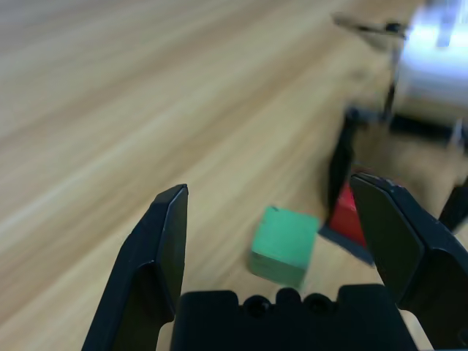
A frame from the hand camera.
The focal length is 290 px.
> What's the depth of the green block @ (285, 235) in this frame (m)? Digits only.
0.21
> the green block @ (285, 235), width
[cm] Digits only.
4
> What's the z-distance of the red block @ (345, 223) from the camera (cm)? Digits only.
23
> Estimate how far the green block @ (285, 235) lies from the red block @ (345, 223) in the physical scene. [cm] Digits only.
6
